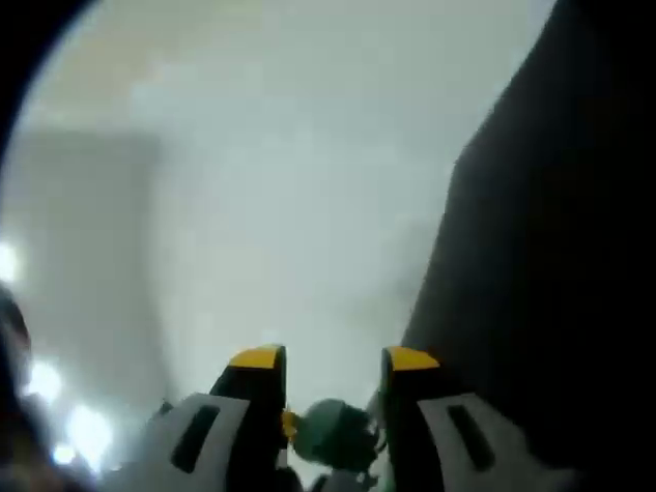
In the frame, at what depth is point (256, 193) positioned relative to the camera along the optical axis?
71.8 cm

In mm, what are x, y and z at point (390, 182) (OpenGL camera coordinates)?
(177, 181, -590)

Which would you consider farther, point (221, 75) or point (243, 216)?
point (243, 216)

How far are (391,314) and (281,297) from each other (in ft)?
1.251

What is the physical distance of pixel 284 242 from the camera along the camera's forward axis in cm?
72.0

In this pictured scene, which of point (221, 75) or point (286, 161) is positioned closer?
point (221, 75)

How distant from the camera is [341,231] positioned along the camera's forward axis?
0.657 metres

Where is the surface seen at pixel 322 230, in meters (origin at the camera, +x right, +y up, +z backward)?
(-0.016, 0.048, -0.675)

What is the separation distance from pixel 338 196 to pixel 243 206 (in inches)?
13.90

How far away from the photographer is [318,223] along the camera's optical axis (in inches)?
26.66

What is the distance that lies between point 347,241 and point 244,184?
0.423 m

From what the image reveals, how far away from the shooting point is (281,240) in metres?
0.723

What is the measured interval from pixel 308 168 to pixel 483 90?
54.7 cm

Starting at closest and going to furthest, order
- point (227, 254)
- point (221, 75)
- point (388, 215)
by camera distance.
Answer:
1. point (221, 75)
2. point (388, 215)
3. point (227, 254)

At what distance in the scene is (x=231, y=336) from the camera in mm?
857

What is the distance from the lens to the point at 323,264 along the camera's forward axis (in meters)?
0.687

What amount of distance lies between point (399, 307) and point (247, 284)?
553 millimetres

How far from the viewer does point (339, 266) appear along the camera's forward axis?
67.1cm

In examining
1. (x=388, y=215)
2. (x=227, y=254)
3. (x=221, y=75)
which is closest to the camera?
(x=221, y=75)

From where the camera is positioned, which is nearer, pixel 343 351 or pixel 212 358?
pixel 343 351

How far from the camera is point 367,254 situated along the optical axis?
0.638 meters

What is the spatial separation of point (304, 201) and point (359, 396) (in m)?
0.751

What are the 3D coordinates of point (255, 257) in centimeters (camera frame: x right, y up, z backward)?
(-26.3, -4.1, -76.1)
